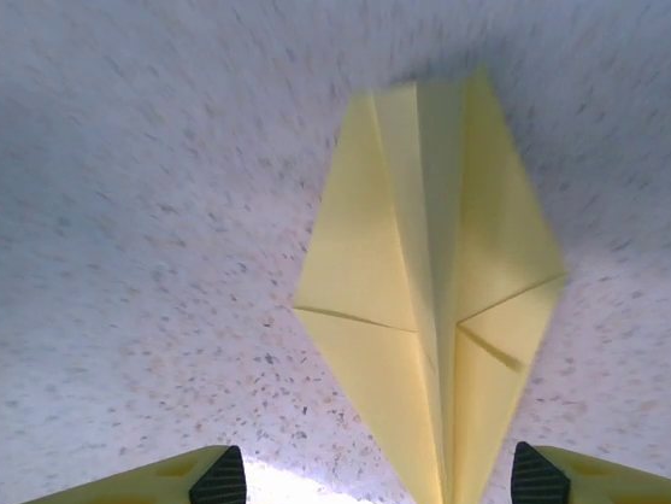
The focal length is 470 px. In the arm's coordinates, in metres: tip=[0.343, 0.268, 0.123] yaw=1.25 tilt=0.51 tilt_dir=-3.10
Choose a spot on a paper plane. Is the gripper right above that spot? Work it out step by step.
Paper plane: pixel (431, 327)
Where the gripper would land: (426, 384)
Error right in the image ≈ 0.003 m
Error up in the image ≈ 0.023 m
Image right, in the arm's axes = (cos(yaw), sin(yaw)) = (cos(1.25), sin(1.25)) = (0.315, 0.949)
Image up, in the arm's axes = (-sin(yaw), cos(yaw)) = (-0.949, 0.315)
Move = error right · image right + error up · image up = 0.003 · (0.315, 0.949) + 0.023 · (-0.949, 0.315) = (-0.021, 0.010) m
Target = tip + move = (0.343, 0.268) + (-0.021, 0.010) = (0.322, 0.278) m
Length of the move = √((-0.021)² + 0.010²) = 0.023 m
Lined up (within 0.02 m)? 0.023 ≥ 0.02, so no
